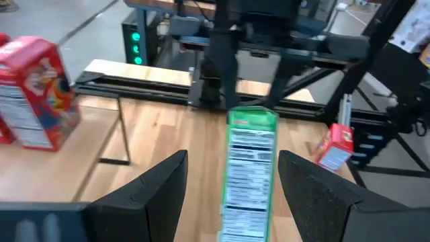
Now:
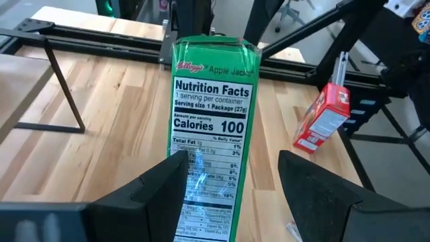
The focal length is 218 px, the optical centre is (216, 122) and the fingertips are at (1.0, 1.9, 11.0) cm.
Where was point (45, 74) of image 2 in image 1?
[115, 122]
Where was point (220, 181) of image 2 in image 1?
[257, 192]
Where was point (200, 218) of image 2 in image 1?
[246, 222]
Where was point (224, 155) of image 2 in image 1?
[259, 174]
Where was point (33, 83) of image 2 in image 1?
[107, 129]
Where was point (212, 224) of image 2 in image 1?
[254, 224]
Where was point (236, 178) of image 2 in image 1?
[267, 189]
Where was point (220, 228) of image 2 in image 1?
[259, 227]
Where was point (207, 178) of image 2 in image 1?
[249, 190]
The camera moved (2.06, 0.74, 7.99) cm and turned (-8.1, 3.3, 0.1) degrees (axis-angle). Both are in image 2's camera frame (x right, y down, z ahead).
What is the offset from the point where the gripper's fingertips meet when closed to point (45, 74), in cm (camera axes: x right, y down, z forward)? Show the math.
Match in image 1: (115, 122)
Lens distortion: small
With the camera's turn undone = (115, 122) rotated by (8.1, -3.3, -0.1) degrees = (98, 91)
Disparity in x = 98 - 45 = 53 px
Pixels from centre = 98 - 216 = -118 px
Depth = (focal length * move right - pixels from centre * move ahead) / disparity = (218 * 2.06 - (-118) * 7.99) / 53 = (449.08 - (-942.82)) / 53 = 1391.9 / 53 = 26.3 cm
Right of the camera: about -20.9 cm
Down from the camera: about -5.9 cm
From the fingertips = (right, down, depth) - fingertips = (-20.9, -5.9, 26.3) - (1.0, 1.9, 11.0) = (-21.9, -7.8, 15.3) cm
Between the fingers? no
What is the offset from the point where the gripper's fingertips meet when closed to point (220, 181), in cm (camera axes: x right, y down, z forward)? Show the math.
Match in image 1: (257, 192)
Lens distortion: small
With the camera's turn undone = (257, 192) rotated by (8.1, -3.3, -0.1) degrees = (243, 159)
Disparity in x = 243 - 220 = 23 px
Pixels from centre = 243 - 216 = 27 px
Depth = (focal length * move right - pixels from centre * move ahead) / disparity = (218 * 2.06 - 27 * 7.99) / 23 = (449.08 - 215.73) / 23 = 233.35 / 23 = 10.1 cm
Right of the camera = (x - centre x) * depth / focal length = (220 - 216) * 10.1 / 218 = 0.2 cm
Down from the camera = (y - centre y) * depth / focal length = (181 - 122) * 10.1 / 218 = 2.7 cm
From the fingertips = (right, down, depth) - fingertips = (0.2, 2.7, 10.1) - (1.0, 1.9, 11.0) = (-0.8, 0.8, -0.9) cm
Between the fingers? yes
